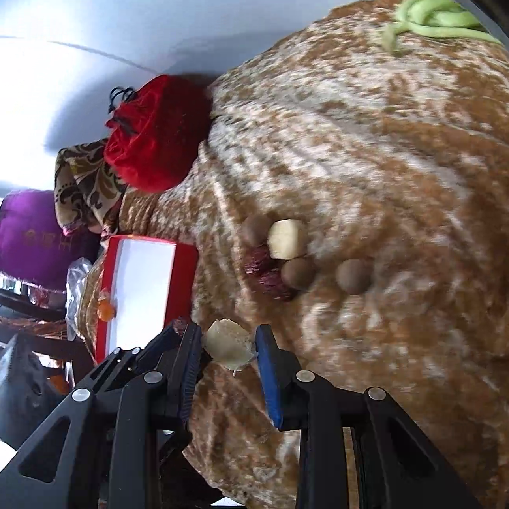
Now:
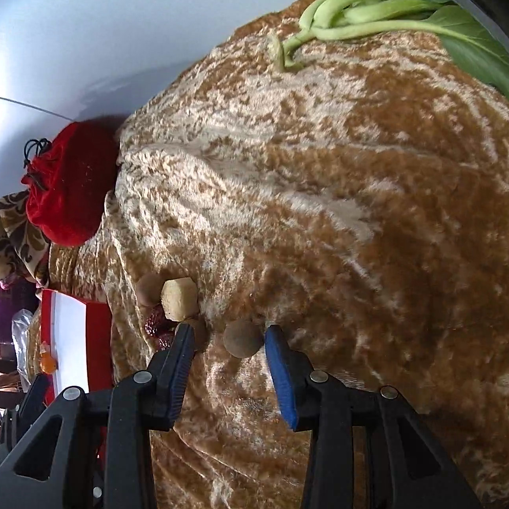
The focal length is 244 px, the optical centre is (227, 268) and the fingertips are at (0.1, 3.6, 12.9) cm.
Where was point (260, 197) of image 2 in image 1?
[379, 153]
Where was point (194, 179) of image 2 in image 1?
[313, 132]
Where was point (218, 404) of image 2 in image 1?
[313, 346]
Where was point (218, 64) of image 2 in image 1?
[319, 37]
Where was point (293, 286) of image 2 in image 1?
[402, 233]
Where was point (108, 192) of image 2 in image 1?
[202, 142]
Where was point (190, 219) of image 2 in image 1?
[305, 167]
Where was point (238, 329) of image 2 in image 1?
[349, 269]
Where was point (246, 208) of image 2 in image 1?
[362, 162]
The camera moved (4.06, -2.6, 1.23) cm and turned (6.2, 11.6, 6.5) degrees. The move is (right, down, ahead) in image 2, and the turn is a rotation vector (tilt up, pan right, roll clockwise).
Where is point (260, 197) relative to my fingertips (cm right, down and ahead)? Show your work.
Same point in image 1: (379, 153)
Lens distortion: too large to triangulate
Estimated depth ≈ 11.8 cm
Right of the camera ≈ 1.7 cm
Down from the camera ≈ -3.6 cm
Offset = (right, down, depth) - fingertips = (1.7, -3.6, 11.8) - (0.1, 3.6, 12.9) = (1.6, -7.2, -1.1) cm
Between the fingers? no
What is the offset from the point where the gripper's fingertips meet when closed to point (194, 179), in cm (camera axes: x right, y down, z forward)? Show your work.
Same point in image 1: (313, 132)
Lens distortion: too large to triangulate
Estimated depth ≈ 15.1 cm
Right of the camera ≈ -2.1 cm
Down from the camera ≈ -5.8 cm
Offset = (right, down, depth) - fingertips = (-2.1, -5.8, 15.1) - (0.1, 3.6, 12.9) = (-2.2, -9.4, 2.2) cm
Between the fingers? no
